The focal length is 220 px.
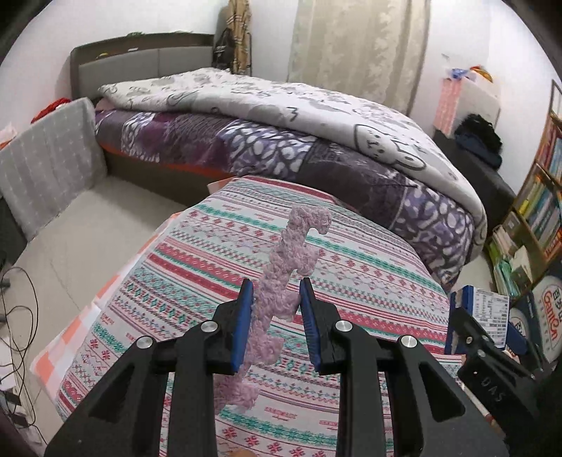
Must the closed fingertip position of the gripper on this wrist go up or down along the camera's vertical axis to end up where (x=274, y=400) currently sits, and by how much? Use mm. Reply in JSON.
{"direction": "down", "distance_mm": 170}

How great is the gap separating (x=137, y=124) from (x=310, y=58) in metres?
2.104

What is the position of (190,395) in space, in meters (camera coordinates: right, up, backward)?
(-0.024, -0.044, -0.044)

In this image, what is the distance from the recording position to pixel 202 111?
2.176 feet

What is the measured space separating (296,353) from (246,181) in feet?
1.356

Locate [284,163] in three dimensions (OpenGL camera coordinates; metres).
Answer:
(0.019, 0.176, -0.527)

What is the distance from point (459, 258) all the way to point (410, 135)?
0.624m

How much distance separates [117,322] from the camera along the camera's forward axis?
0.782 ft

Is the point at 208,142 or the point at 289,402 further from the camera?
the point at 208,142

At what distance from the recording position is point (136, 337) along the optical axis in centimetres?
23.3

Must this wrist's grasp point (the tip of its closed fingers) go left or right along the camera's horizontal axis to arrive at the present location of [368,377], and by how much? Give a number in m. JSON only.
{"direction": "right", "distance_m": 0.028}

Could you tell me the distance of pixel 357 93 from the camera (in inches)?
74.42

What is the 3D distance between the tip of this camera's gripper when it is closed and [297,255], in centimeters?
2.5

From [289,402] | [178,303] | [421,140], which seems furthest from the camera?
[421,140]

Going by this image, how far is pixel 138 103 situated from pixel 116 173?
1.373 ft

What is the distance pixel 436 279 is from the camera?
449 mm

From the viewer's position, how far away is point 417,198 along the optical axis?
0.451 m

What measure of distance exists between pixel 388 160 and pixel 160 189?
87.5cm

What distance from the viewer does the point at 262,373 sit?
233 millimetres

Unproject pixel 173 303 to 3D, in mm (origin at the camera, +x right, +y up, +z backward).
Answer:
(-152, -104, -281)

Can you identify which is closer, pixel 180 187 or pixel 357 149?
pixel 357 149

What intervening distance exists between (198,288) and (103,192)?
3.363 feet

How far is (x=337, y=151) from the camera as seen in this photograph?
1.701ft

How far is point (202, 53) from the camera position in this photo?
4.910 ft

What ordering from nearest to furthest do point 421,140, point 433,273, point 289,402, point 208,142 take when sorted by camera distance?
point 289,402, point 433,273, point 208,142, point 421,140

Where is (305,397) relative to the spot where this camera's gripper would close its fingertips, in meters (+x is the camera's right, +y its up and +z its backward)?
(0.036, -0.171, -0.083)

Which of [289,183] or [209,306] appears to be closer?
[209,306]
